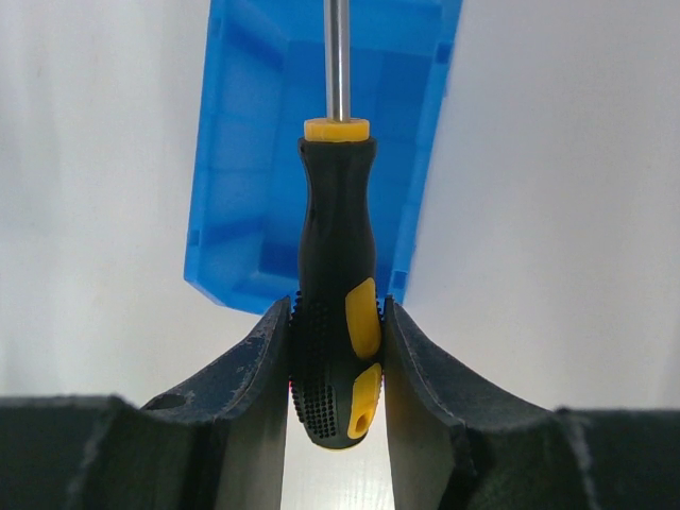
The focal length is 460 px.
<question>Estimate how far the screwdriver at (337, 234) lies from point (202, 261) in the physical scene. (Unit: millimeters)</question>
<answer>217</answer>
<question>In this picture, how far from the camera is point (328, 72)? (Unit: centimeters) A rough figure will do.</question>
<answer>12</answer>
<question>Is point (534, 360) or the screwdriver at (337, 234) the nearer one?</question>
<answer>screwdriver at (337, 234)</answer>
